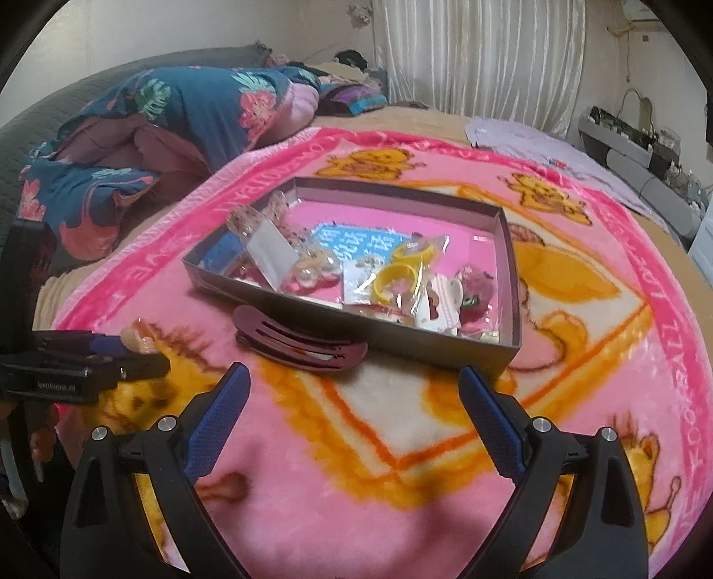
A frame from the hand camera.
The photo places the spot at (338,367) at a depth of 17.7 cm.
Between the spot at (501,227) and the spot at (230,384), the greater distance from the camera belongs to the spot at (501,227).
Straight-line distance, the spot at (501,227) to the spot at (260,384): 30.2 cm.
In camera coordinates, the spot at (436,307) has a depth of 19.3 cm.
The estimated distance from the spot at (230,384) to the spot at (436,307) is 14.8 cm.
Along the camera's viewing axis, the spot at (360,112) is 110.4 cm out.
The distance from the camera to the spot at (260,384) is 17.9 cm.
